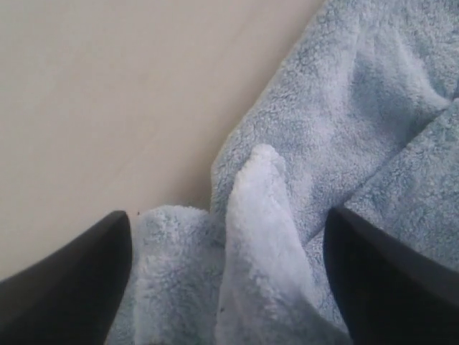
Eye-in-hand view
1. For the towel at x=351, y=127, what's the left/right correction for the gripper? Answer in a sentence.
I'd say 2.5 inches right.
2. How far should I advance the hand so its fingertips are level with the towel at x=351, y=127? Tell me briefly.
Something like 3.0 inches.
3. I'd like to know the vertical offset, gripper frame, from my fingers' line to the towel at x=351, y=127. Answer in a sentence.
Offset is 0.8 inches up.
